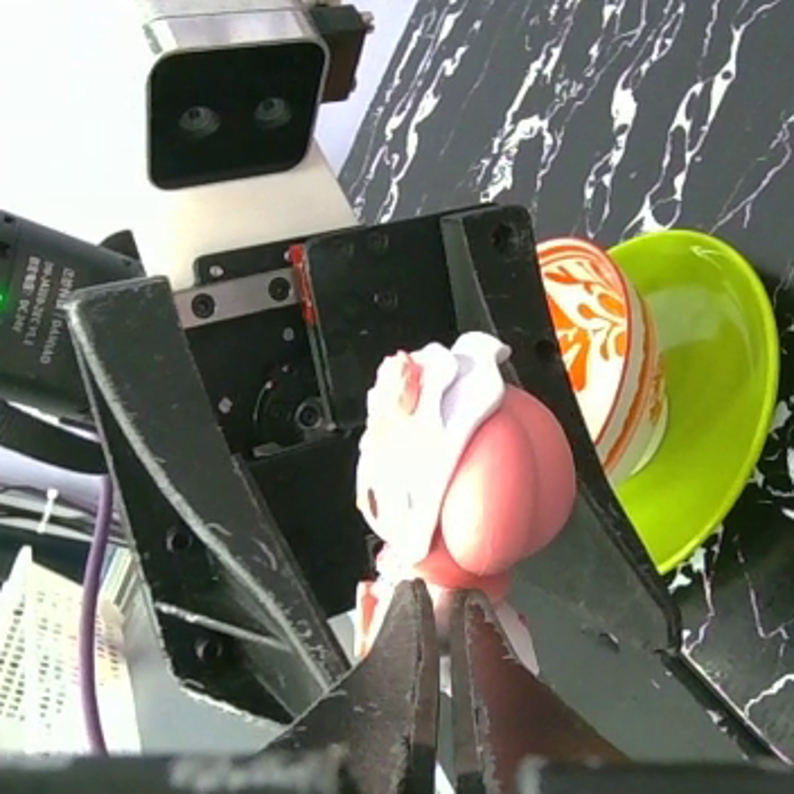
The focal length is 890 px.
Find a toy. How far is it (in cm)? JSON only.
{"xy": [463, 470], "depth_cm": 13.5}
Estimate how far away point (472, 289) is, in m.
0.223
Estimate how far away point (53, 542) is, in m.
0.852
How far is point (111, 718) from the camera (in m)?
0.770
